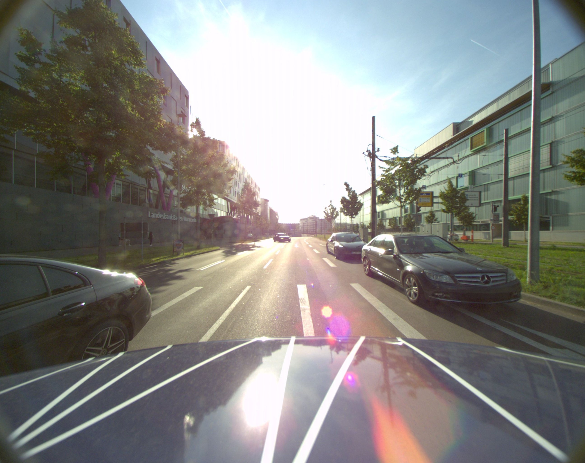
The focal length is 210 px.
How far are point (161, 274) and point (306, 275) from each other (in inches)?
250

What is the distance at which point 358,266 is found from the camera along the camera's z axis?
9494mm

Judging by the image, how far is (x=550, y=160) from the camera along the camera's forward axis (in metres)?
30.3

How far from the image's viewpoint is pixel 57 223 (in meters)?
17.2

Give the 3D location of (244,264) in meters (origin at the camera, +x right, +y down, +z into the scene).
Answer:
(-2.62, 1.65, 10.96)

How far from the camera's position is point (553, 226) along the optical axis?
98.6 ft

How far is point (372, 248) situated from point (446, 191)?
20305 mm

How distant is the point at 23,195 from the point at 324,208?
3112 cm

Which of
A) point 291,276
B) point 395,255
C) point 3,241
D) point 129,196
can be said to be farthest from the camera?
point 129,196

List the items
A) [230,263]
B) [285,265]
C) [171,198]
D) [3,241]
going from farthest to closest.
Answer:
[171,198]
[3,241]
[230,263]
[285,265]

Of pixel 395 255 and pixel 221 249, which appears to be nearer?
pixel 395 255

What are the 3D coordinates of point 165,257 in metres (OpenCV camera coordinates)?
(-8.98, 1.63, 14.47)

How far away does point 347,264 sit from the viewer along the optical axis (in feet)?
32.9

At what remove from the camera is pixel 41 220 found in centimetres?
1611

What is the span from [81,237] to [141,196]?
1110cm

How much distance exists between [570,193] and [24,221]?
59527 mm

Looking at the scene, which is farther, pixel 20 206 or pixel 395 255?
pixel 20 206

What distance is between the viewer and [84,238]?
19.3m

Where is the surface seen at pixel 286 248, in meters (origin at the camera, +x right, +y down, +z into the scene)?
(-0.68, 1.47, 20.84)

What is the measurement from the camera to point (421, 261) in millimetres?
4622

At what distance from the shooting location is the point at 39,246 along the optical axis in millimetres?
15978

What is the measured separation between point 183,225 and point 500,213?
5772cm

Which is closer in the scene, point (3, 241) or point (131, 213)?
point (3, 241)
